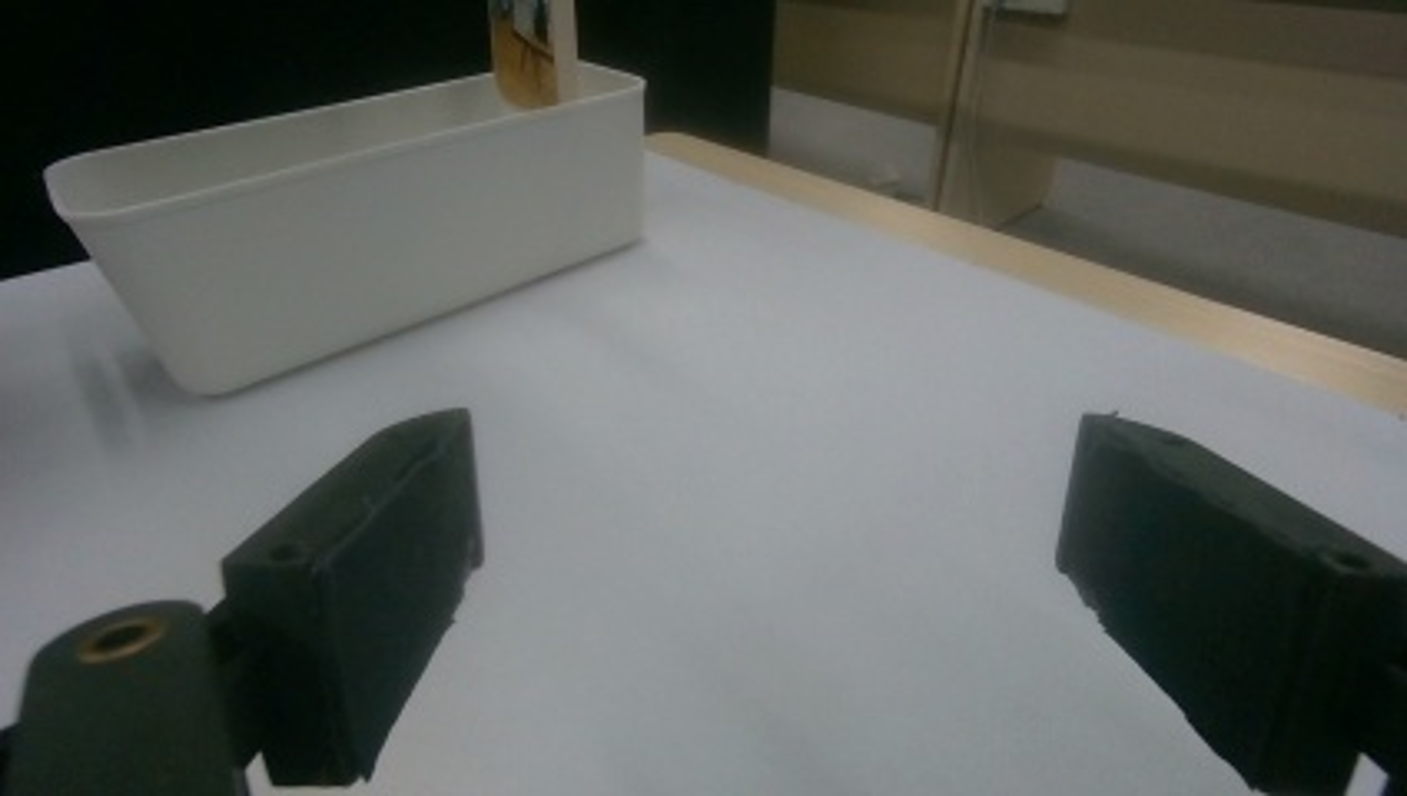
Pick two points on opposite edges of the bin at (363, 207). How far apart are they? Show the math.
True size: about 26.2 cm
Edges: (112, 289), (641, 93)
Size in the image = sqrt((641 - 112)^2 + (289 - 93)^2) = 564 px
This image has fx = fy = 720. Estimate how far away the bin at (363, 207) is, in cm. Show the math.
Distance = focal length * true size / size in the image = 720 * 26.2 / 564 = 33.4 cm
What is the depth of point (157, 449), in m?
0.304
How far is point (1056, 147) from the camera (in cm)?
156.3
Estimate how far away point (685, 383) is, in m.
0.336
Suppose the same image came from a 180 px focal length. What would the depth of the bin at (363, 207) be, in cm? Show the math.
Distance = focal length * true size / size in the image = 180 * 26.2 / 564 = 8.4 cm
